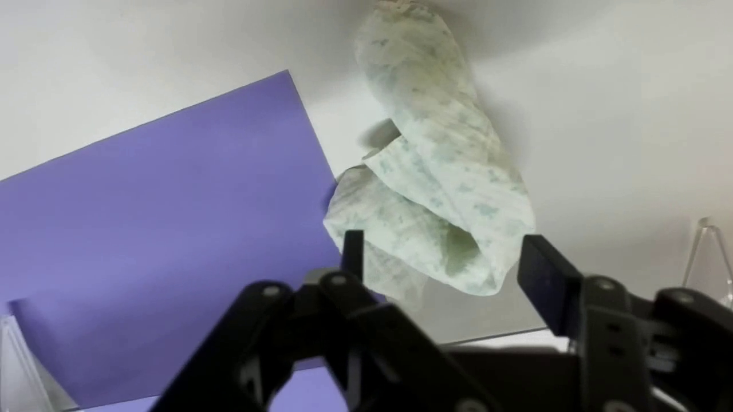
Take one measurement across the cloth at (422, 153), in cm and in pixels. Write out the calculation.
Actual size: about 12.8 cm
Opposite edges: (332, 197), (490, 121)
Size in pixels = sqrt((490 - 332)^2 + (197 - 121)^2) = 175 px
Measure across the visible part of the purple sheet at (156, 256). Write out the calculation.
Actual size: about 24.4 cm
Opposite edges: (13, 313), (331, 187)
Size in pixels = sqrt((331 - 13)^2 + (313 - 187)^2) = 342 px
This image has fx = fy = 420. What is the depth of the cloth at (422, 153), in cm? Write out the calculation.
Distance from the camera = focal length * actual size / size in pixels = 420 * 12.8 / 175 = 30.7 cm
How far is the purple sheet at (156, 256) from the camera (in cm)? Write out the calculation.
Distance from the camera = focal length * actual size / size in pixels = 420 * 24.4 / 342 = 30.0 cm
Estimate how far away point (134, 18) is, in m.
0.263
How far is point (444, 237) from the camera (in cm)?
31.8
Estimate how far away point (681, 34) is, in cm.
35.2
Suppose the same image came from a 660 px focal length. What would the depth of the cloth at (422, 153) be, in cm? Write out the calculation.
Distance from the camera = focal length * actual size / size in pixels = 660 * 12.8 / 175 = 48.3 cm
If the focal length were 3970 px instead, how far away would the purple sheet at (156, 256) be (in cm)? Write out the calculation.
Distance from the camera = focal length * actual size / size in pixels = 3970 * 24.4 / 342 = 283.2 cm
